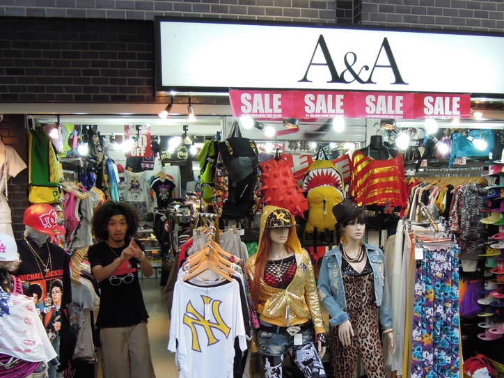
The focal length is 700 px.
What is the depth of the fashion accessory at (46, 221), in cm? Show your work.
Edges: (23, 216), (65, 230)
True size ≈ 27.0 cm
Apparent size = √((65 - 23)² + (230 - 216)²) = 44 px
Depth = focal length × true size / apparent size = 700 × 27.0 / 44 = 429.5 cm
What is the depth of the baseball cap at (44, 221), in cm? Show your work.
Edges: (23, 217), (65, 231)
True size ≈ 27.0 cm
Apparent size = √((65 - 23)² + (231 - 217)²) = 44 px
Depth = focal length × true size / apparent size = 700 × 27.0 / 44 = 429.5 cm
